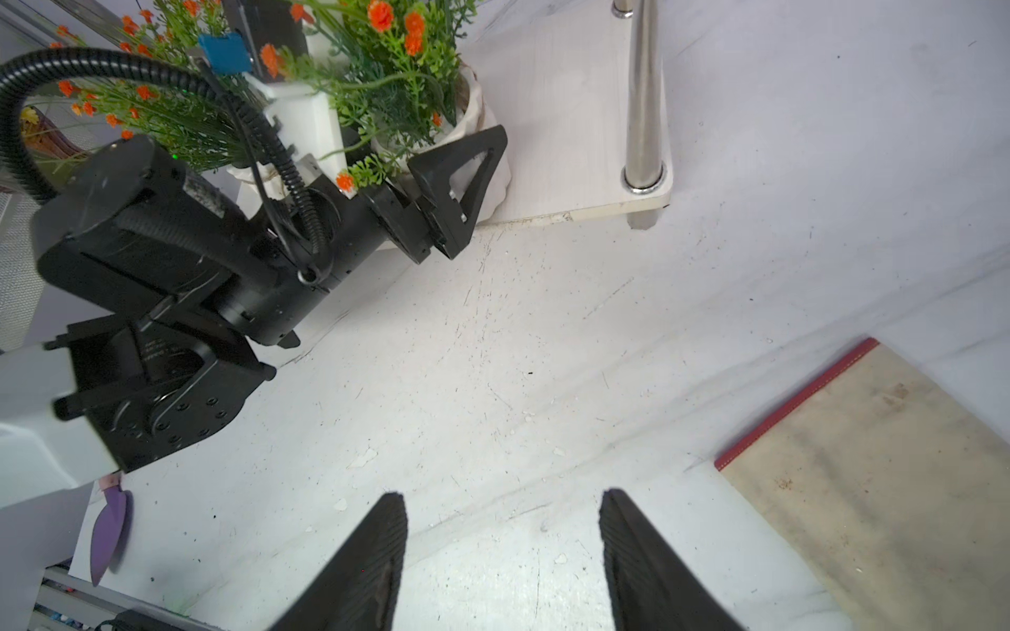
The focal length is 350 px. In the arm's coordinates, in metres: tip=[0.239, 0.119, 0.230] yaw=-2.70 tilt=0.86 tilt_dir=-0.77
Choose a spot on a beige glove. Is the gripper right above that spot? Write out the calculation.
Beige glove: pixel (874, 480)
Spot straight below the gripper: (602, 462)
Offset right in the image ≈ 0.163 m
Offset up in the image ≈ -0.005 m
Image right, in the arm's axes = (cos(yaw), sin(yaw)) = (cos(-2.70), sin(-2.70)) = (-0.904, -0.427)
Image up, in the arm's axes = (-sin(yaw), cos(yaw)) = (0.427, -0.904)
Move = offset right * image right + offset up * image up = 0.163 * (-0.904, -0.427) + (-0.005) * (0.427, -0.904) = (-0.149, -0.065) m
New position = tip + move = (0.239, 0.119) + (-0.149, -0.065) = (0.090, 0.054) m
Length of the move = sqrt((-0.149)^2 + (-0.065)^2) = 0.163 m
Lined up (within 0.02 m)? 0.163 >= 0.02, so no
